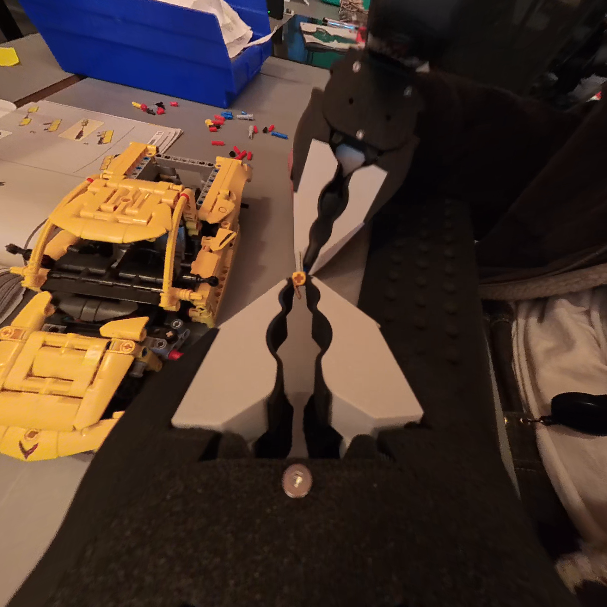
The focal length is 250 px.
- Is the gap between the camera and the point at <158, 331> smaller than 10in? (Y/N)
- Y
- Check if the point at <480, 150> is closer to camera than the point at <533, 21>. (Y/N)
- Y
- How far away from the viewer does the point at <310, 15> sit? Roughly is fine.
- 32in
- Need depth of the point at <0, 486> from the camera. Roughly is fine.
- 5in
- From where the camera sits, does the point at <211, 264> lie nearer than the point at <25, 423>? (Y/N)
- N
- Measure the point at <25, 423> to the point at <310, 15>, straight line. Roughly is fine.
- 47in
